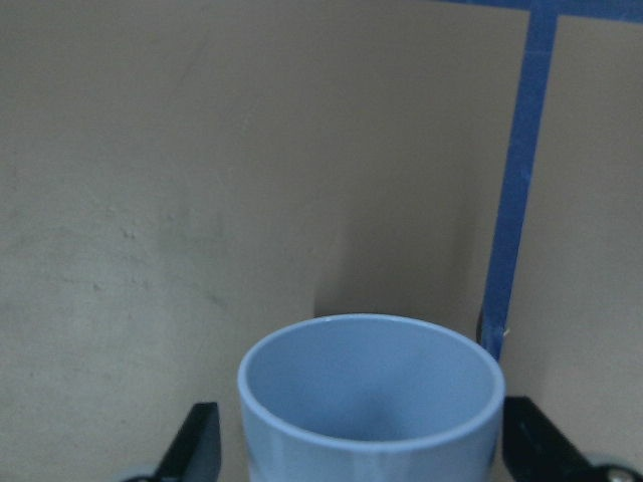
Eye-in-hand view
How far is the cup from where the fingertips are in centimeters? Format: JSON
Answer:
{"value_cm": 1.7}
